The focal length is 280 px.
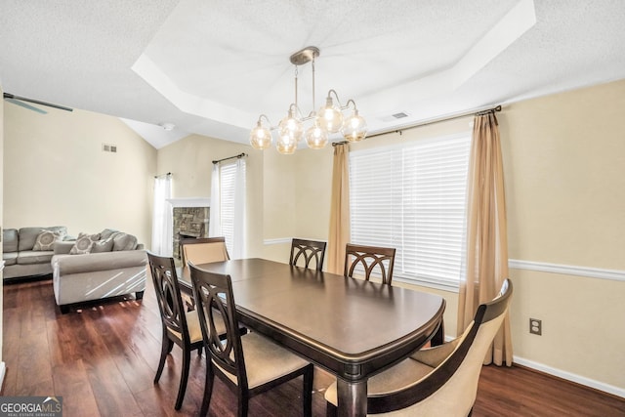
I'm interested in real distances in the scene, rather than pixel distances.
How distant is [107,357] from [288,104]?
302cm

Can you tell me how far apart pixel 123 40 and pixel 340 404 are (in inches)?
86.4

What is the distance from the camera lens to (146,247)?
7.63 metres

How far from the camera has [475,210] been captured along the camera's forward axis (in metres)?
2.58

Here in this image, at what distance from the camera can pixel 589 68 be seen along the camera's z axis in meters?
1.89

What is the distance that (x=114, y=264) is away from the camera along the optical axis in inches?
154

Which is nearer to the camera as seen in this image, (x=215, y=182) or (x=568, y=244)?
(x=568, y=244)

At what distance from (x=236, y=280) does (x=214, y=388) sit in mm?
798

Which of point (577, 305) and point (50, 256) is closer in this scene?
point (577, 305)

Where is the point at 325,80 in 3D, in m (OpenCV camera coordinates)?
(0.12, -1.16, 2.59)

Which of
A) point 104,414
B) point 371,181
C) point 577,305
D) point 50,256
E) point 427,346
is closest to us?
point 104,414

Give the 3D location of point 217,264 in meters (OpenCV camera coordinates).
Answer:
(-0.94, 0.55, 2.81)

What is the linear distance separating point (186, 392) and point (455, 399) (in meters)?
1.90

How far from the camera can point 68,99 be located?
95.3 inches

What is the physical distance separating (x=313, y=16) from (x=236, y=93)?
1407 millimetres

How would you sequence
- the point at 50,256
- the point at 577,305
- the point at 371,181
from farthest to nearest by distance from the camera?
the point at 50,256 > the point at 371,181 > the point at 577,305

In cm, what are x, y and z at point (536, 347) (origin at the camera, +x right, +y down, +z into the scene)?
(186, 115, 237)

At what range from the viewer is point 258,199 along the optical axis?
14.2 feet

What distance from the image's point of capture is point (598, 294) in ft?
6.92

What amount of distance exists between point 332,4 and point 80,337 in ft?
12.4

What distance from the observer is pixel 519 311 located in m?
2.45

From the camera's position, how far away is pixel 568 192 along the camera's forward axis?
223cm

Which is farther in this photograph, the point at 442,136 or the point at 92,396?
the point at 442,136
